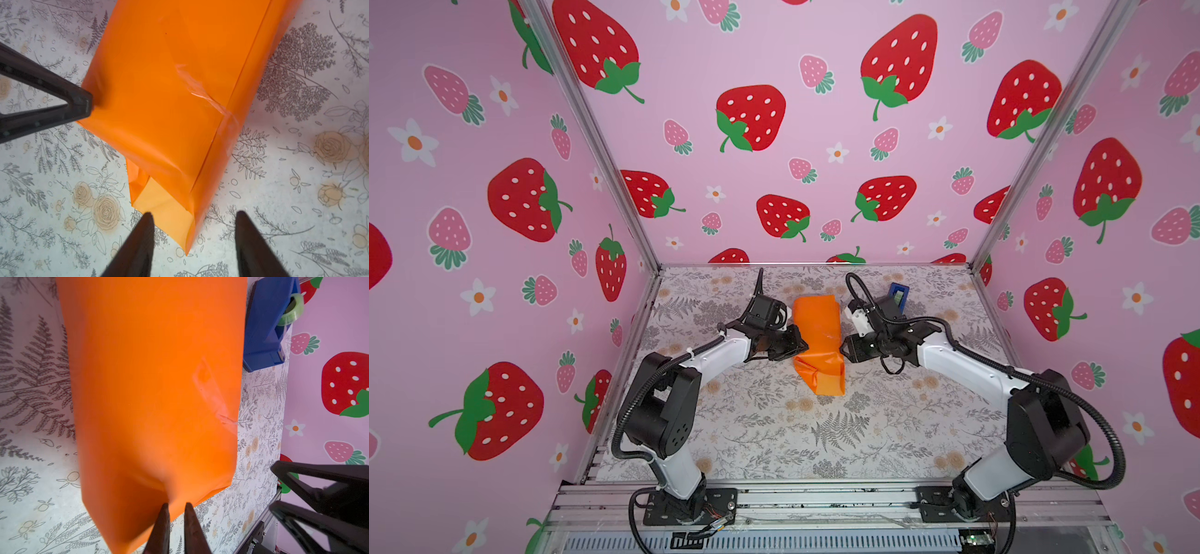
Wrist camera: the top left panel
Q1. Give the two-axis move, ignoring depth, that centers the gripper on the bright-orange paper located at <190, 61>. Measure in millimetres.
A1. 1 to the left / 55 up

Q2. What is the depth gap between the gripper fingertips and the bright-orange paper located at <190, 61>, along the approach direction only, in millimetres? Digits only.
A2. 76

